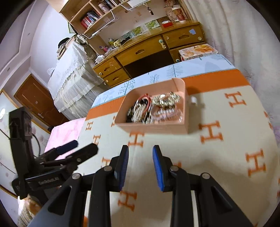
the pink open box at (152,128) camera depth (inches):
8.8
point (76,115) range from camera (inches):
69.3
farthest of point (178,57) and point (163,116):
point (178,57)
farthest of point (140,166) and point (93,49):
point (93,49)
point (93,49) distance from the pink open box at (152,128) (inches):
54.6
